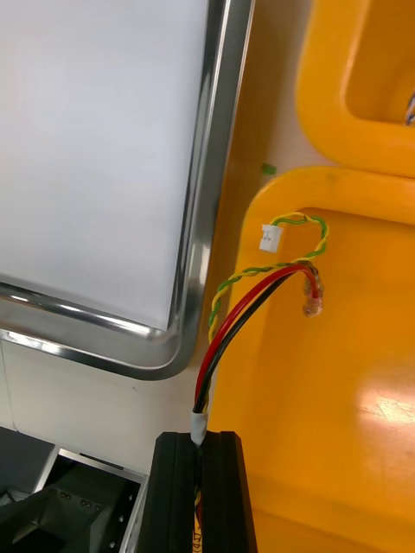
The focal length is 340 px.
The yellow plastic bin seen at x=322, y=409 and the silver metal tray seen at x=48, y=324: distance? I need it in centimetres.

Around 20.0 cm.

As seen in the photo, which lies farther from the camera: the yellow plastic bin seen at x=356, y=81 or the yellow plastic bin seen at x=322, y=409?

The yellow plastic bin seen at x=322, y=409, it's more distant.

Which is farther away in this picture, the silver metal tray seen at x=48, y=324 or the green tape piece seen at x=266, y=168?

The silver metal tray lies farther out.

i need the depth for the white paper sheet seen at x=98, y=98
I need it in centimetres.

Maybe 18.9 cm.

